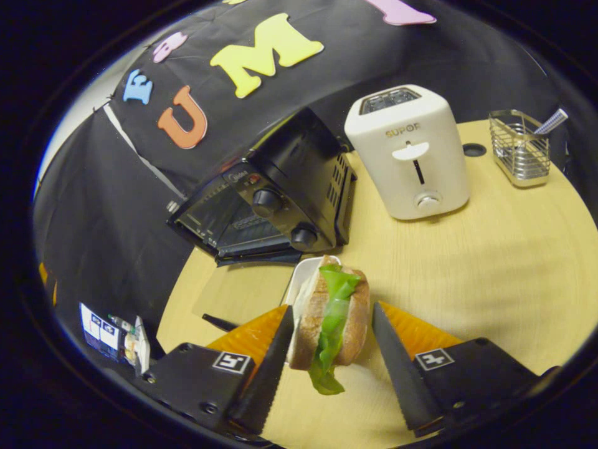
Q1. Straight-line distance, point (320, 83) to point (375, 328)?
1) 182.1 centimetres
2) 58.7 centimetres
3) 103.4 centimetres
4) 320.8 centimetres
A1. 2

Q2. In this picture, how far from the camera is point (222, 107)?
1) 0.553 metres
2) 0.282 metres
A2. 1

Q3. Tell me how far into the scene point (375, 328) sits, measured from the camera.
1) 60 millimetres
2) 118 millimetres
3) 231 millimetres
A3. 2

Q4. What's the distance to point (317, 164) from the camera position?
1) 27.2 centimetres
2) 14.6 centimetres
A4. 1

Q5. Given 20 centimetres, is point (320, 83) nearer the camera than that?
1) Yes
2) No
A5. 2

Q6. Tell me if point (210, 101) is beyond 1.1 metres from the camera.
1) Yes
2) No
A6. 2

